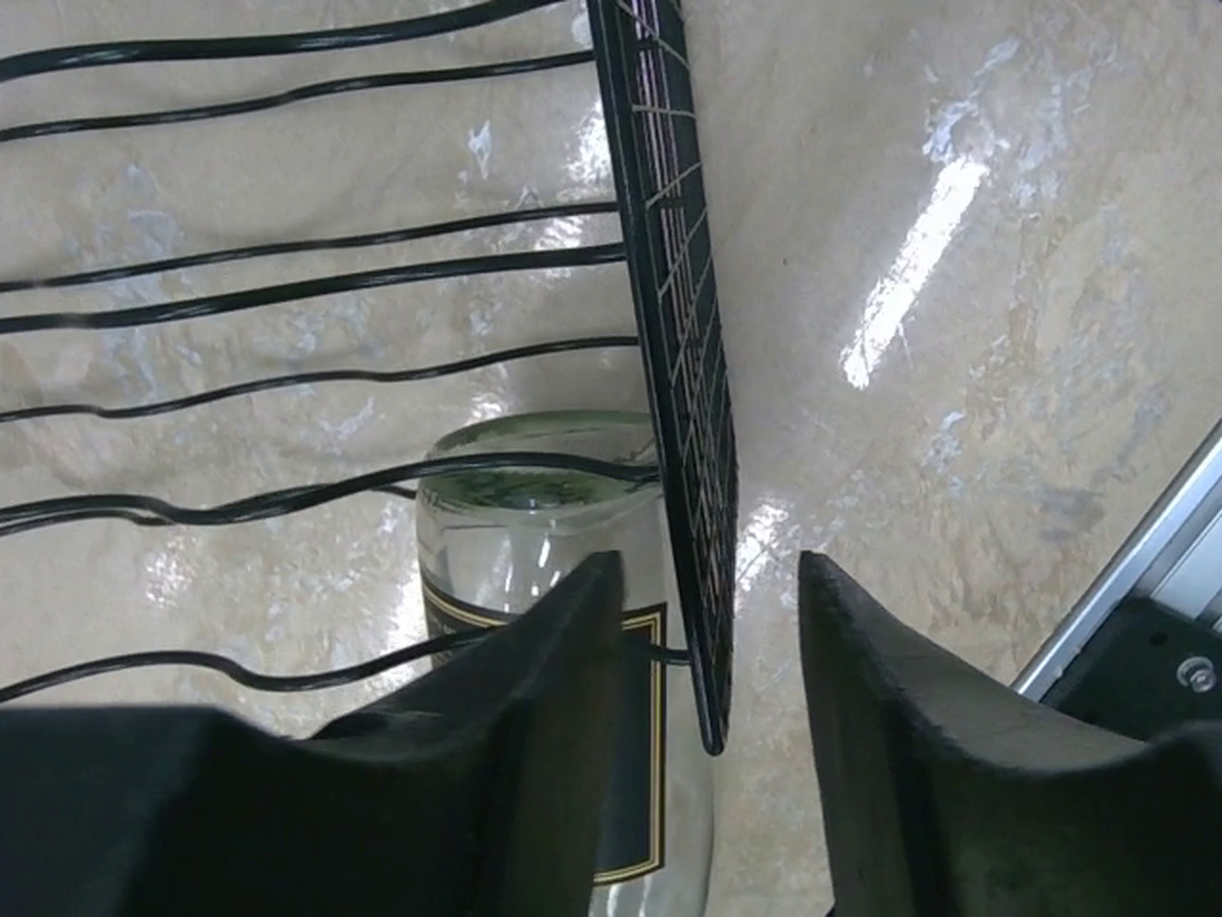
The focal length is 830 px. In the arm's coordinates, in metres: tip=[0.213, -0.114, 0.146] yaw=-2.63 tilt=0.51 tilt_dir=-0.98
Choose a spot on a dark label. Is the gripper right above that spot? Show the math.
Dark label: at (636, 797)
Going straight down, the gripper lands at: (725, 427)
Gap right in the picture ≈ -0.021 m
Gap up in the picture ≈ -0.076 m
Picture right, in the arm's axes = (cos(yaw), sin(yaw)) = (cos(-2.63), sin(-2.63)) = (-0.872, -0.490)
Picture up, in the arm's axes = (-sin(yaw), cos(yaw)) = (0.490, -0.872)
Move = gap right × picture right + gap up × picture up = -0.021 × (-0.872, -0.490) + (-0.076) × (0.490, -0.872) = (-0.019, 0.077) m
Goal = tip + move = (0.213, -0.114) + (-0.019, 0.077) = (0.194, -0.037) m
Distance to move = √((-0.019)² + 0.077²) = 0.079 m
Lined up (within 0.02 m)? 0.079 ≥ 0.02, so no
